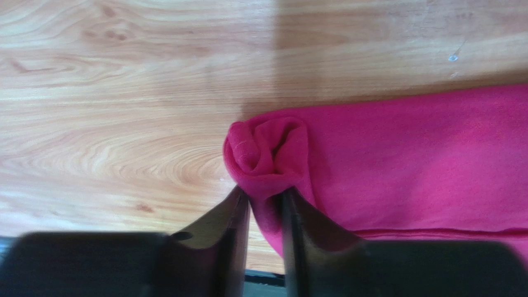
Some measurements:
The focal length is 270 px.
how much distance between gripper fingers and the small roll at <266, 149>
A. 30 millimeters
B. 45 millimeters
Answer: A
